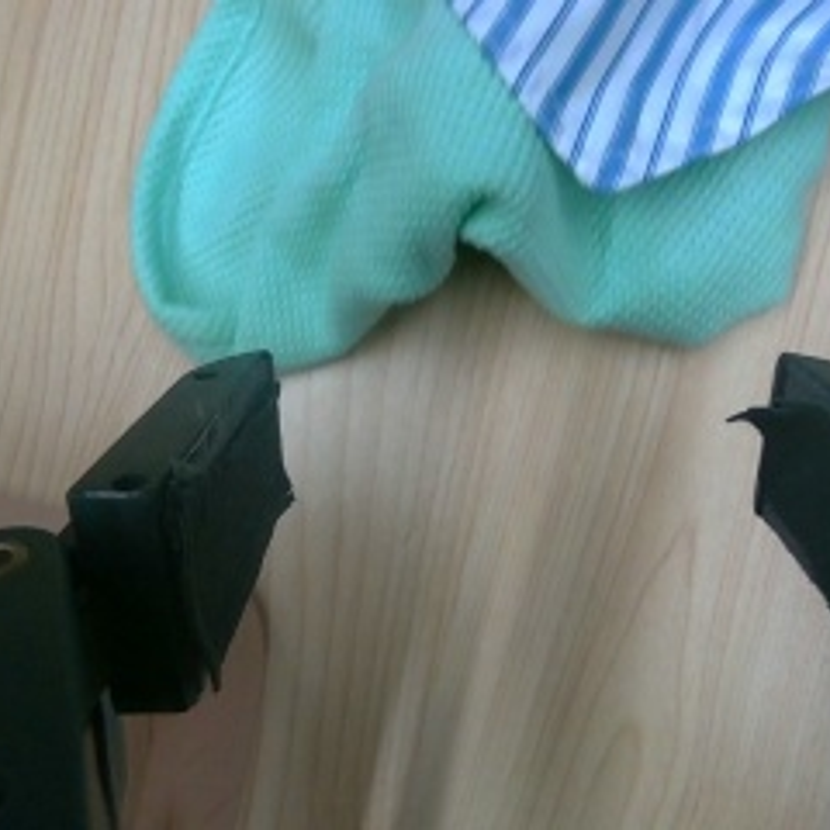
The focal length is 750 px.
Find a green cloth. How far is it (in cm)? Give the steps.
Pixel: (347, 150)
Edge pixels: (140, 185), (810, 185)
Apparent span = 810 - 140 = 670 px
Real span ≈ 17.0 cm
Distance from the camera = focal length × real span / apparent span = 750 × 17.0 / 670 = 19.0 cm
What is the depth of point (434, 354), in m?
0.190
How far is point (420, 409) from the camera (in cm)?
19.0
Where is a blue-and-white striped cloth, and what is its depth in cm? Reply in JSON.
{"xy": [651, 81], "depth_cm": 16.8}
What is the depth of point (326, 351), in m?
0.192
